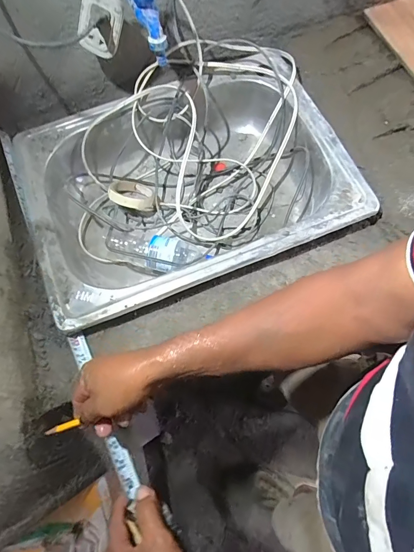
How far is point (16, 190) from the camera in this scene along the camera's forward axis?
21.99 inches

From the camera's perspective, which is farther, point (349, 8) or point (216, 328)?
point (349, 8)

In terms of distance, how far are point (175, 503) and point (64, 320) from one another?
1075mm

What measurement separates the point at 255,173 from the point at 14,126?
1.609ft

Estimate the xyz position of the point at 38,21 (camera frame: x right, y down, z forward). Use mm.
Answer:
(-261, -394, 494)

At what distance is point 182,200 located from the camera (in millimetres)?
703

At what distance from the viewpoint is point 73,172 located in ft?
2.072

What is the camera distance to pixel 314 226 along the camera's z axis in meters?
0.516

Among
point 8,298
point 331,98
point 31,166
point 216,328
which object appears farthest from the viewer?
point 331,98

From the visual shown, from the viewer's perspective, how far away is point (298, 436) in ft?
4.124

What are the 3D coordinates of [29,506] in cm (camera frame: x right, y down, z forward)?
(-20.3, 26.3, 38.7)

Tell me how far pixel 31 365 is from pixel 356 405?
1.382 ft

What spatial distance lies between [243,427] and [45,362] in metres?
1.056

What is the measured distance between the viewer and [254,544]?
3.948 ft

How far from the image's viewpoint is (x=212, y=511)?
1240 mm

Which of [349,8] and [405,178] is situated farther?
[349,8]

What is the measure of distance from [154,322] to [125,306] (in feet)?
0.180

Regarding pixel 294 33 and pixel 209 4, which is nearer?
pixel 209 4

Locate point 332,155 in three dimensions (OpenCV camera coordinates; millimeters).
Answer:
(215, -208, 566)

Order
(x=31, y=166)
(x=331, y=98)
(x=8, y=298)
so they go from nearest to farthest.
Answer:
(x=8, y=298) → (x=31, y=166) → (x=331, y=98)

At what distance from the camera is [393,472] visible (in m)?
0.279

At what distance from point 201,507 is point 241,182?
3.863 feet

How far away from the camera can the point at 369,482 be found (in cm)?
29.1
